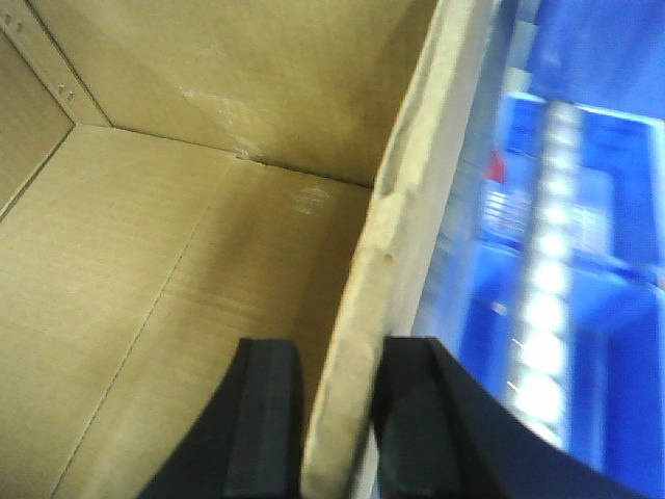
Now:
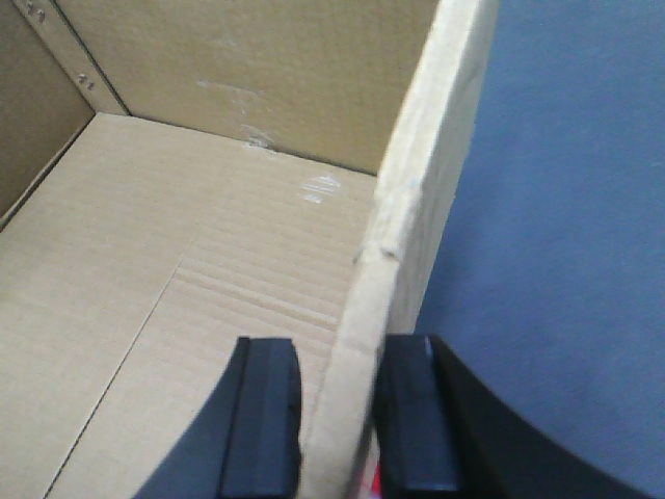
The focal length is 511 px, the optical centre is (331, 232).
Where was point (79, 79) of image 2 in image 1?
[58, 90]
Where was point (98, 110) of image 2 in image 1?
[77, 121]
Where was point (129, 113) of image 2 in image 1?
[111, 124]
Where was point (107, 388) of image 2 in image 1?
[98, 412]
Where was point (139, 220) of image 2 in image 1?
[124, 235]
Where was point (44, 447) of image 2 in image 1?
[34, 476]
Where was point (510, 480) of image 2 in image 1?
on the gripper
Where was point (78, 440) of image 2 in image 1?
[70, 467]
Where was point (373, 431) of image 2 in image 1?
on the gripper
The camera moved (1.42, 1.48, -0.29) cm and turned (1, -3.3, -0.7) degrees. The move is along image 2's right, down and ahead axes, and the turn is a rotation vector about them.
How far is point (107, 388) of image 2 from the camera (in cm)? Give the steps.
Same point in image 1: (98, 412)
Lens distortion: small
With the camera's turn undone = (98, 412) rotated by (-1, 3.3, 0.7) degrees = (129, 415)
Shift in y = 415 - 388 = 27 px
Pixels from centre = 415 - 232 = 183 px
Depth = (focal length · move down - pixels from centre · move ahead) / shift = (511 · 1.48 - 183 · (-0.29)) / 27 = (756.28 - (-53.07)) / 27 = 809.35 / 27 = 30.0 cm
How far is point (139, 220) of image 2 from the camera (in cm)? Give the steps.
Same point in image 1: (124, 235)
Lens distortion: small
With the camera's turn undone = (124, 235) rotated by (-1, 3.3, 0.7) degrees = (157, 241)
Shift in y = 241 - 220 = 21 px
Pixels from centre = 241 - 232 = 9 px
Depth = (focal length · move down - pixels from centre · move ahead) / shift = (511 · 1.48 - 9 · (-0.29)) / 21 = (756.28 - (-2.61)) / 21 = 758.89 / 21 = 36.1 cm
